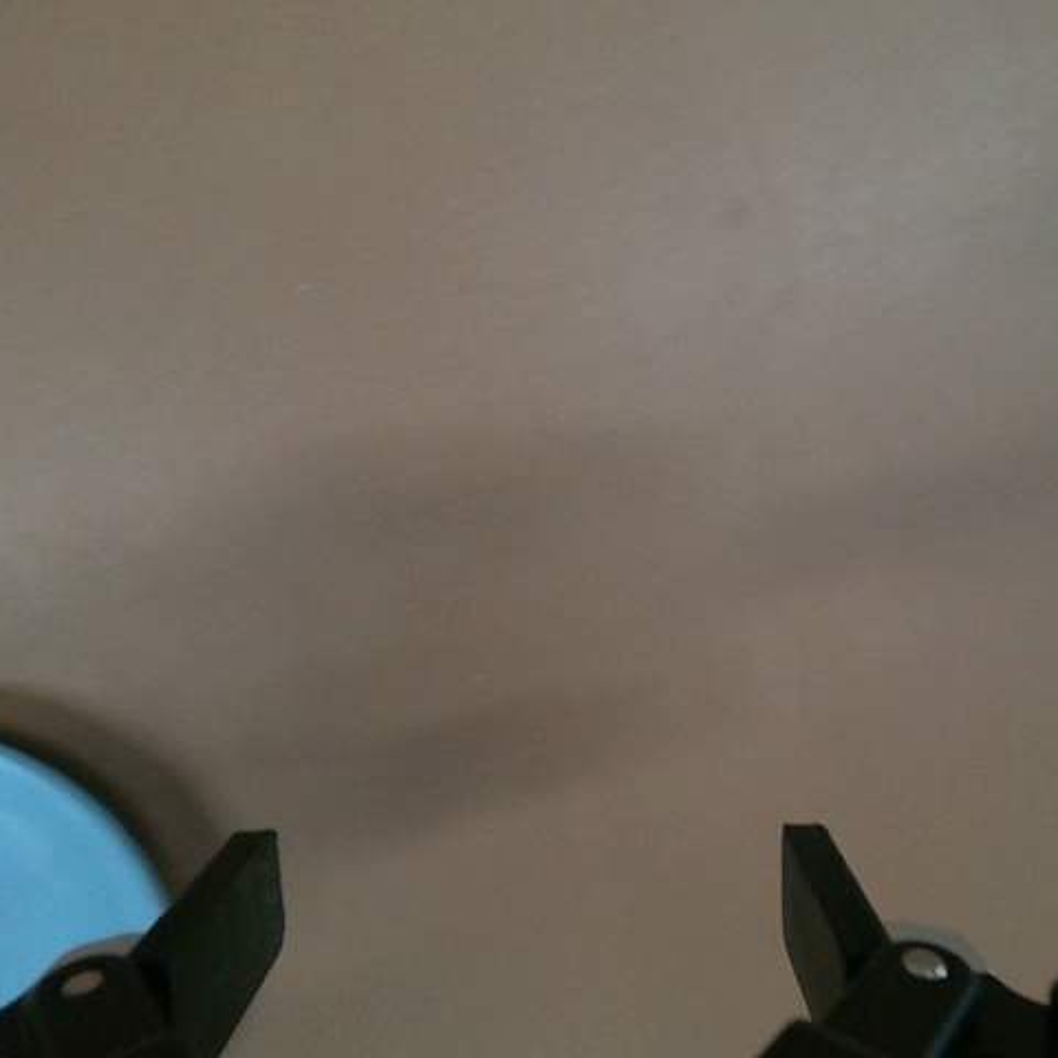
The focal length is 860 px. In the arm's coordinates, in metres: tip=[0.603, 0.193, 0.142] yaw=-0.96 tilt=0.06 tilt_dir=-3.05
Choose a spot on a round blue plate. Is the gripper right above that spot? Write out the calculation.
Round blue plate: at (5, 869)
Going straight down, the gripper lands at: (565, 630)
Error right in the picture ≈ -0.211 m
Error up in the picture ≈ -0.090 m
Picture right, in the arm's axes = (cos(yaw), sin(yaw)) = (cos(-0.96), sin(-0.96)) = (0.574, -0.819)
Picture up, in the arm's axes = (-sin(yaw), cos(yaw)) = (0.819, 0.574)
Move = error right · picture right + error up · picture up = -0.211 · (0.574, -0.819) + (-0.090) · (0.819, 0.574) = (-0.195, 0.121) m
New position = tip + move = (0.603, 0.193) + (-0.195, 0.121) = (0.408, 0.314) m
Distance to move = √((-0.195)² + 0.121²) = 0.229 m
Lined up (within 0.02 m)? 0.229 ≥ 0.02, so no
